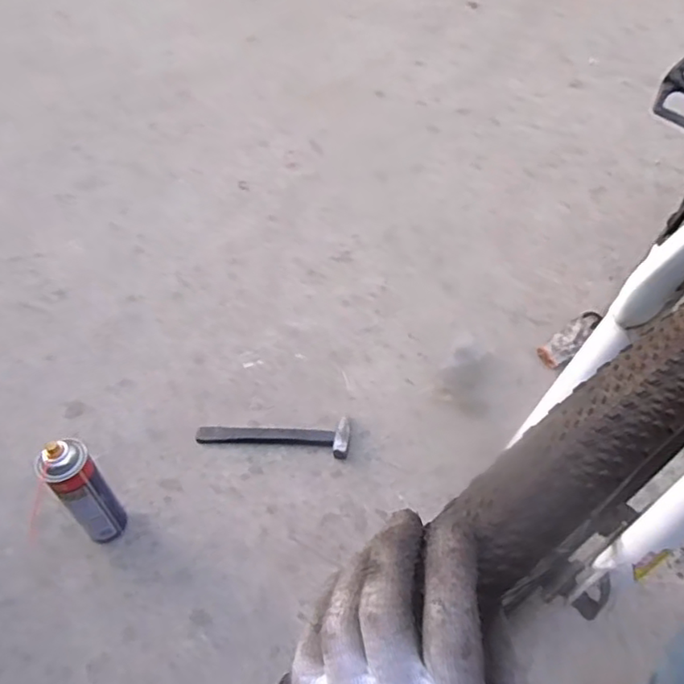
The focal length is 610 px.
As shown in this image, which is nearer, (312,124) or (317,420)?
(317,420)

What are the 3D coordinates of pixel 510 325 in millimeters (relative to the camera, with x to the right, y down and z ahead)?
(342, -33, 1233)

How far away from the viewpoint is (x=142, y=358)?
4.104ft

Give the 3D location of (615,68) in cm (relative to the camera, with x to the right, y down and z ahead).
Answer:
(89.8, -89.8, 199.9)

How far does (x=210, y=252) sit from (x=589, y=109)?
123.2cm

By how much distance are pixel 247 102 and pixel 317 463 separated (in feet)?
4.506

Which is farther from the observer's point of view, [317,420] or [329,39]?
[329,39]

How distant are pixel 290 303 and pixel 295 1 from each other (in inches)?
66.53

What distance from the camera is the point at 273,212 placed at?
149.8cm

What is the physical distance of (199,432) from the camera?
3.578ft

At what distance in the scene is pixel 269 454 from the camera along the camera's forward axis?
1.076 meters

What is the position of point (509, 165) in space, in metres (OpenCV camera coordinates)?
(0.466, -0.491, 1.689)

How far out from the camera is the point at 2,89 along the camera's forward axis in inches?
81.00

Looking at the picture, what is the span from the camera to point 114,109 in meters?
1.909

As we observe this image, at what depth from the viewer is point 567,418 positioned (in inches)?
12.31

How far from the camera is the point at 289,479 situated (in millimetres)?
1043

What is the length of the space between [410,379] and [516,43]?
1.623 metres

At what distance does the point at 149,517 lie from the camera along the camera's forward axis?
100.8 cm

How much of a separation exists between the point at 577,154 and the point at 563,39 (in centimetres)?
74.7

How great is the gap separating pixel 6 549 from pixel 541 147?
63.23 inches

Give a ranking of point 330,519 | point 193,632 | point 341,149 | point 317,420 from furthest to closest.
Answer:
point 341,149
point 317,420
point 330,519
point 193,632

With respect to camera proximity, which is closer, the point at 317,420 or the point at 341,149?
the point at 317,420

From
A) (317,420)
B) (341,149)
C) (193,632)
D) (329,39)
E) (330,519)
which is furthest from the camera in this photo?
(329,39)
